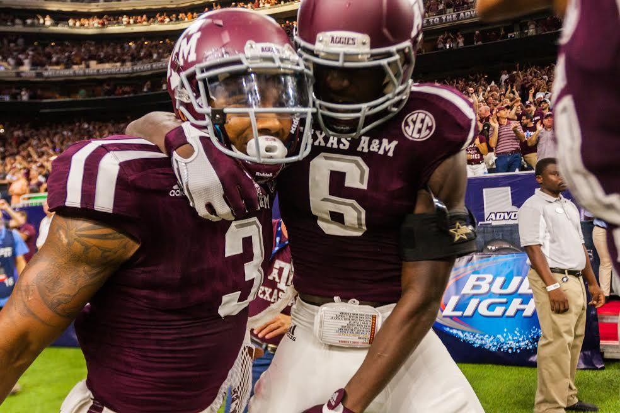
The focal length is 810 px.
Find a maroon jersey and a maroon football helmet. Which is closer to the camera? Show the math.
Maroon jersey: at (367, 195), depth: about 160.5 cm
Maroon football helmet: at (242, 85), depth: about 144.3 cm
Compare the depths: 144.3 < 160.5
Closer: maroon football helmet
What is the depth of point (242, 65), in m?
1.432
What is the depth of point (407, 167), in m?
1.584
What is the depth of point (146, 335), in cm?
148.2
